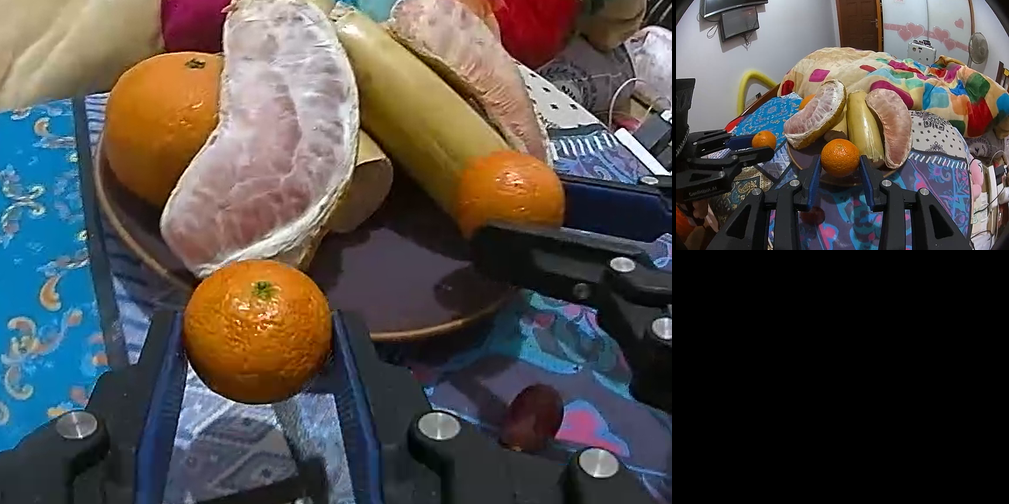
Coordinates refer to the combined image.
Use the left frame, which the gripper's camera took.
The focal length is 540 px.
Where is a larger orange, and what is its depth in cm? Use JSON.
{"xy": [163, 127], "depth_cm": 17.8}
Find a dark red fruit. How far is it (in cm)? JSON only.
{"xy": [531, 417], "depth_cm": 14.2}
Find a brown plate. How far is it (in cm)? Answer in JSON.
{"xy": [399, 303], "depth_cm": 18.1}
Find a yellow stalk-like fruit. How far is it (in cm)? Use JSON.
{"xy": [421, 123], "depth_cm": 19.5}
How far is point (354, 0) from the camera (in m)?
0.56
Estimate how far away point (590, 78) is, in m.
0.67
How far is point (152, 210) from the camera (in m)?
0.20
